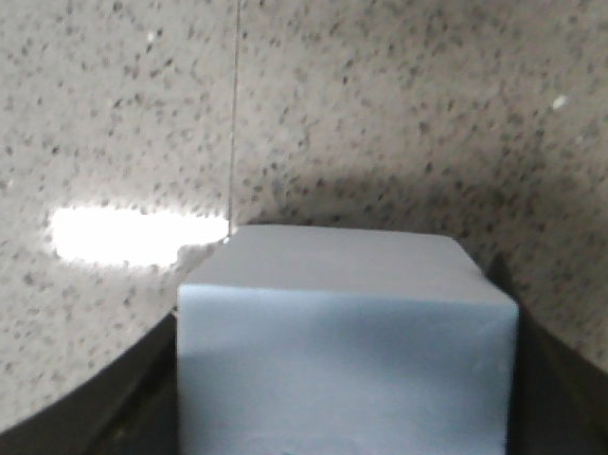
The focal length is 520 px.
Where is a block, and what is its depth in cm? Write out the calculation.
Position in the image: (343, 308)
Endpoints: (177, 340), (516, 340)
Apparent size = 516 − 177 = 339 px
Real size ≈ 5.8 cm
Distance from the camera = focal length × real size ÷ apparent size = 520 × 5.8 ÷ 339 = 8.9 cm
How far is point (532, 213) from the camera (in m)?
0.147
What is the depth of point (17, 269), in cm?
15.1
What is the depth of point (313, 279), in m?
0.093
